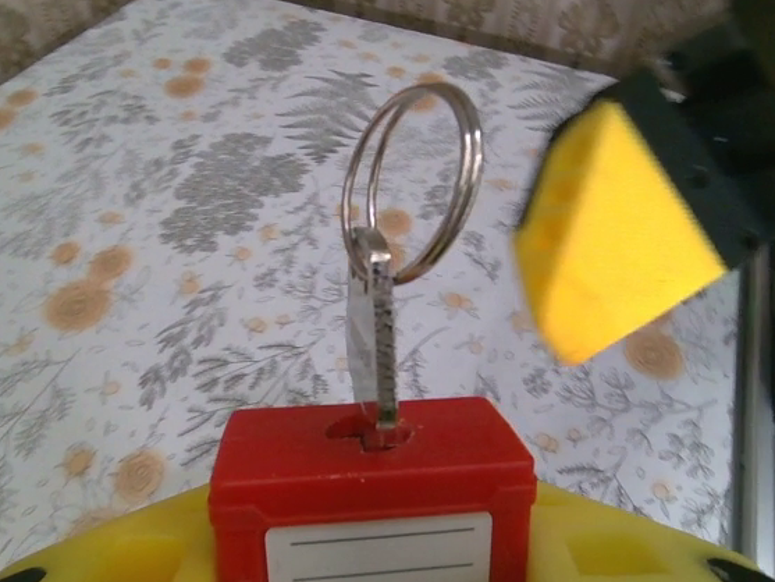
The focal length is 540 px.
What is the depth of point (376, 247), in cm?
6.8
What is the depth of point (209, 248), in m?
0.42
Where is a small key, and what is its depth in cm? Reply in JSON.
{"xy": [373, 384], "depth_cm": 6.6}
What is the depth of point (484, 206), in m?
0.45
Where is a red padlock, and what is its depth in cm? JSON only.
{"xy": [348, 540], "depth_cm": 6.2}
